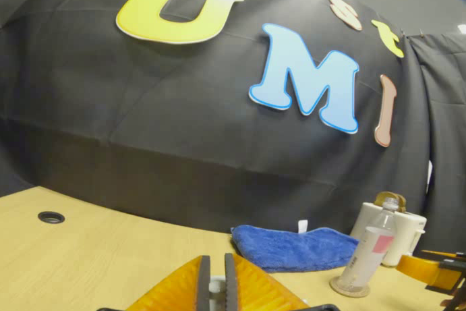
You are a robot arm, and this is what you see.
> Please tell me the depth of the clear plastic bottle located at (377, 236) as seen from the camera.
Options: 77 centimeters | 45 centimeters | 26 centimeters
26 centimeters
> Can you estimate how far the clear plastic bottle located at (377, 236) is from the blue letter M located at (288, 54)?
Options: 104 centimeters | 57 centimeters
57 centimeters
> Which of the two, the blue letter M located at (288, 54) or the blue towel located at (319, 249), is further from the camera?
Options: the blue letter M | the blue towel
the blue letter M
